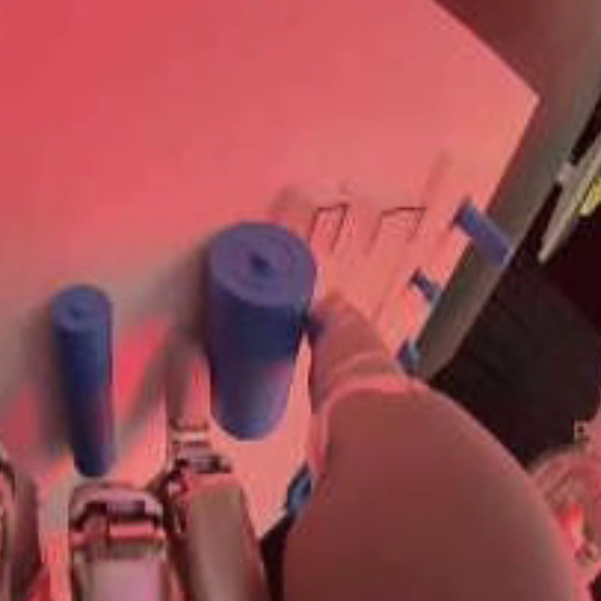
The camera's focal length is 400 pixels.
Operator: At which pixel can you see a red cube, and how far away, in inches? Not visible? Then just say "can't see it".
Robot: can't see it
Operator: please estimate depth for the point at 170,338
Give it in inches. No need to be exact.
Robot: 5 inches
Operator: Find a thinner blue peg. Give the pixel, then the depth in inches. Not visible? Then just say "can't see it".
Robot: 84,371, 3 inches
